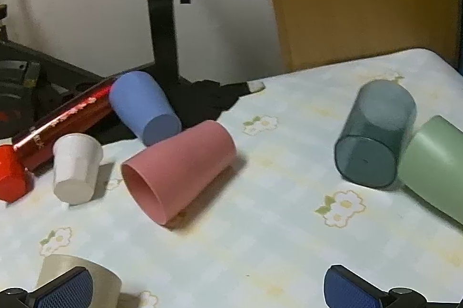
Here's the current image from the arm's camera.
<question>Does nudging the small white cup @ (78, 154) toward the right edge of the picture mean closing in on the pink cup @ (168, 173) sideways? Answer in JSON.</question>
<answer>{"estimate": "yes"}</answer>
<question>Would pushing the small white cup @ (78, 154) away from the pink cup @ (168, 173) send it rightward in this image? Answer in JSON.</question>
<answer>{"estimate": "no"}</answer>
